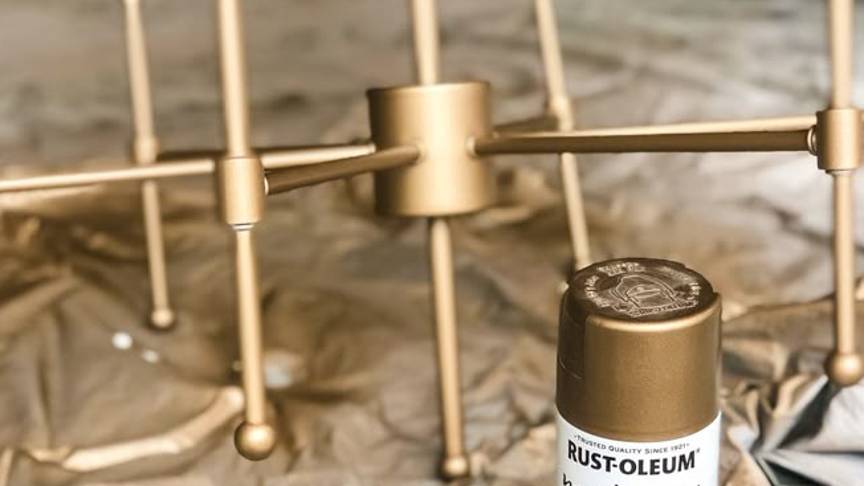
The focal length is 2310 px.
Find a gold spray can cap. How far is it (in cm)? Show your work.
Pixel: (639, 350)
Edge pixels: (636, 438), (640, 260)
Size in pixels = √((640 − 636)² + (438 − 260)²) = 178 px
Actual size ≈ 7.8 cm
Distance = focal length × actual size ÷ size in pixels = 2310 × 7.8 ÷ 178 = 101.2 cm
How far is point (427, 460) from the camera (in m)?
1.32
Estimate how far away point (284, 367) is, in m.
1.44
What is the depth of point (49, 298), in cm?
150.8
